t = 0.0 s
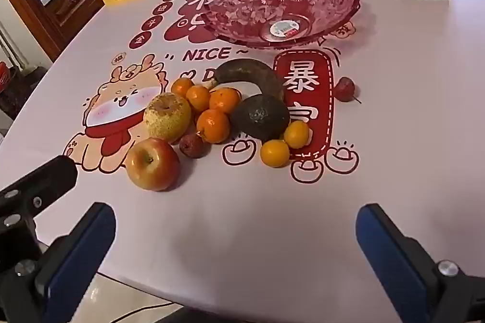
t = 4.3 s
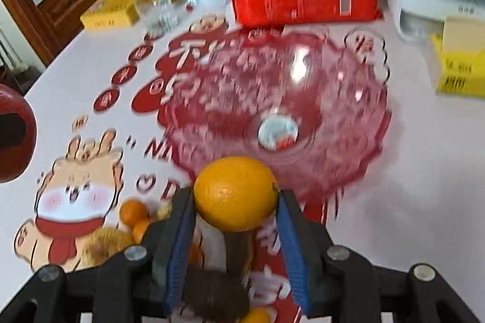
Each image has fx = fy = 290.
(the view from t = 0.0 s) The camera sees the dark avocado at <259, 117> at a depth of 35 centimeters.
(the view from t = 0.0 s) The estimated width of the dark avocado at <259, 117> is 7 centimeters.
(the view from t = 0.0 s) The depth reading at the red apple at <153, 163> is 34 centimeters.
